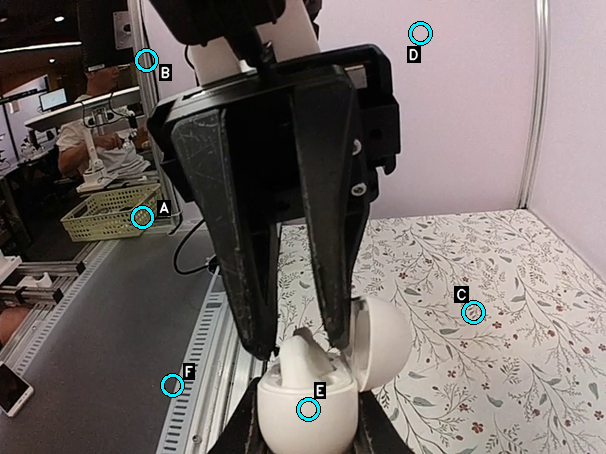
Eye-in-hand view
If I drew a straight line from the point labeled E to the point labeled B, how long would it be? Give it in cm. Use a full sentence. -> A straight line from the point labeled E to the point labeled B would be 82.1 cm long.
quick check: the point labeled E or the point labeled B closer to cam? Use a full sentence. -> Of the point labeled E and the point labeled B, the camera is closer to the point labeled E.
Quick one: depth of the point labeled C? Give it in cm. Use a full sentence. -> The distance between the lens and the point labeled C is 49.3 cm.
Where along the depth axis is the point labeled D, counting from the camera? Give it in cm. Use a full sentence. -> The depth at the point labeled D is 63.5 cm.
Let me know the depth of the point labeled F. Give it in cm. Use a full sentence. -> Judging by eye, the point labeled F is 41.2 cm from the camera.
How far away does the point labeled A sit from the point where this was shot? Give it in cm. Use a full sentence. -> Judging by eye, the point labeled A is 83.2 cm from the camera.
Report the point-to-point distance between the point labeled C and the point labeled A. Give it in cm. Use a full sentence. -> The estimated distance from the point labeled A to the point labeled C is 84.0 cm.
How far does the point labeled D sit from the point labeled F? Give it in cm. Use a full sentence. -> The point labeled F and the point labeled D sit about 86.4 cm from each other.
